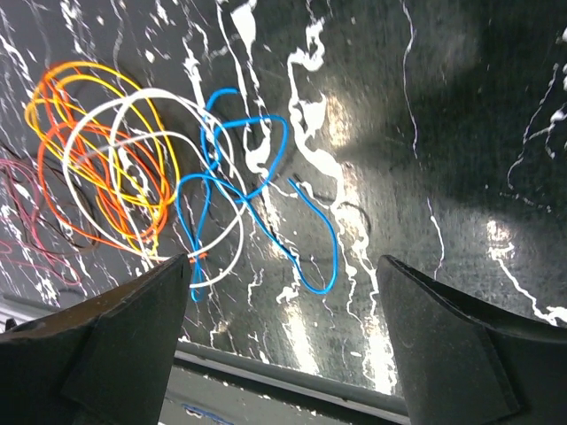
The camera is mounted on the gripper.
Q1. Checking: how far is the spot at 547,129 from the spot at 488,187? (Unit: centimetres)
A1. 3.2

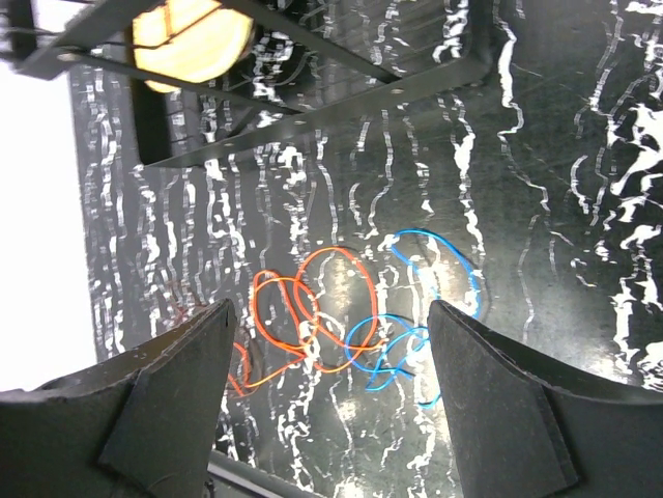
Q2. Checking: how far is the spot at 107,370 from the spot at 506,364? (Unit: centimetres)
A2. 8.3

